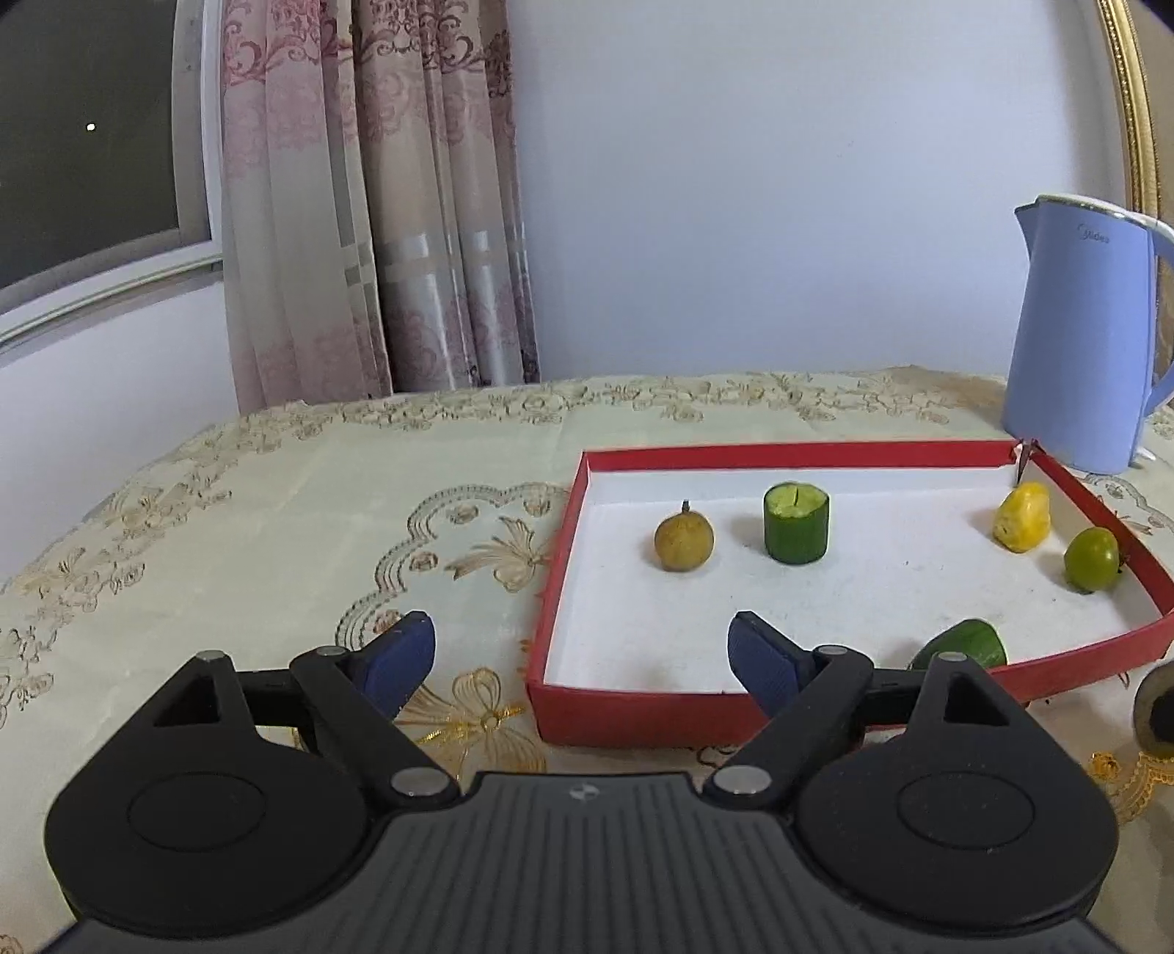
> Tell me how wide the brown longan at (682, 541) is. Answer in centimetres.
3.3 cm.
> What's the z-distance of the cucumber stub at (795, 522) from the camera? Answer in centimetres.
25.2 cm.
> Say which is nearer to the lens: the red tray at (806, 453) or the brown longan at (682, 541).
The brown longan.
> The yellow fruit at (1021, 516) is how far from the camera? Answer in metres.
0.239 m.
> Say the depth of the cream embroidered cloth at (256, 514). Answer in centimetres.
37.2 cm.
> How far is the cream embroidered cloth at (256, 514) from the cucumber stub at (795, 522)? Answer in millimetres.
375 mm.
